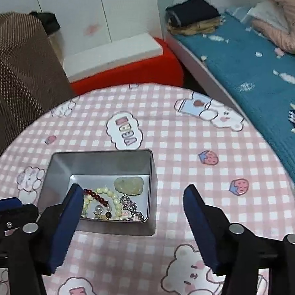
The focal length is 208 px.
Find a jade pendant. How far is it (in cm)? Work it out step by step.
Position in the image: (129, 185)
Edge pixels: (115, 186), (143, 186)
Span in the image = 143 - 115 = 28 px
Real span ≈ 4.2 cm
Distance from the camera = focal length × real span / span in the image = 208 × 4.2 / 28 = 31.2 cm
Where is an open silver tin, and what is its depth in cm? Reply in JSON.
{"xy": [60, 167], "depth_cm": 30.0}
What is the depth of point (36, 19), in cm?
84.0
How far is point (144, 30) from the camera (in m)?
1.35
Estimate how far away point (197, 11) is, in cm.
107.0
